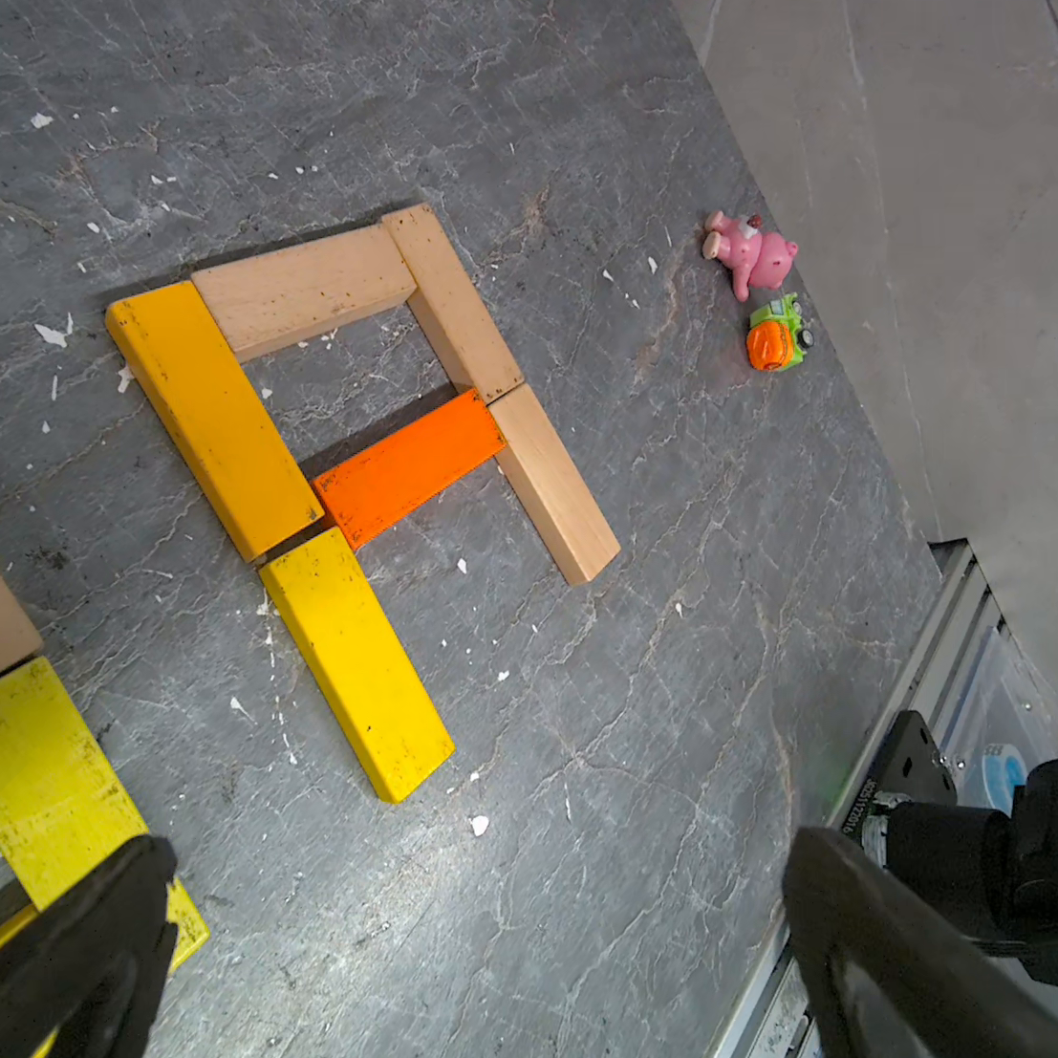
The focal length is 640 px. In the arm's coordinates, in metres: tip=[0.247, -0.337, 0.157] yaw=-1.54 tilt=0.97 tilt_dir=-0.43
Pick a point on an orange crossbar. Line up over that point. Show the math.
Orange crossbar: pixel (412, 468)
Going straight down, the gripper lands at: (244, 824)
Error right in the picture ~ 0.046 m
Error up in the picture ~ 0.123 m
Picture right, in the arm's axes = (cos(yaw), sin(yaw)) = (cos(-1.54), sin(-1.54)) = (0.031, -1.000)
Picture up, in the arm's axes = (-sin(yaw), cos(yaw)) = (1.000, 0.031)
Move = error right * picture right + error up * picture up = 0.046 * (0.031, -1.000) + 0.123 * (1.000, 0.031) = (0.124, -0.042) m
Target = tip + move = (0.247, -0.337) + (0.124, -0.042) = (0.371, -0.379) m
Distance to move = sqrt(0.124**2 + (-0.042)**2) = 0.131 m
Lined up before moving (within 0.02 m)? 0.131 >= 0.02, so no
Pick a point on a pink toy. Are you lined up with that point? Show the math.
Pink toy: pixel (749, 253)
Going straight down, the gripper lands at: (244, 824)
Error right in the picture ~ 0.285 m
Error up in the picture ~ 0.325 m
Picture right, in the arm's axes = (cos(yaw), sin(yaw)) = (cos(-1.54), sin(-1.54)) = (0.031, -1.000)
Picture up, in the arm's axes = (-sin(yaw), cos(yaw)) = (1.000, 0.031)
Move = error right * picture right + error up * picture up = 0.285 * (0.031, -1.000) + 0.325 * (1.000, 0.031) = (0.334, -0.275) m
Target = tip + move = (0.247, -0.337) + (0.334, -0.275) = (0.581, -0.612) m
Distance to move = sqrt(0.334**2 + (-0.275)**2) = 0.433 m
Lined up (within 0.02 m)? 0.433 >= 0.02, so no
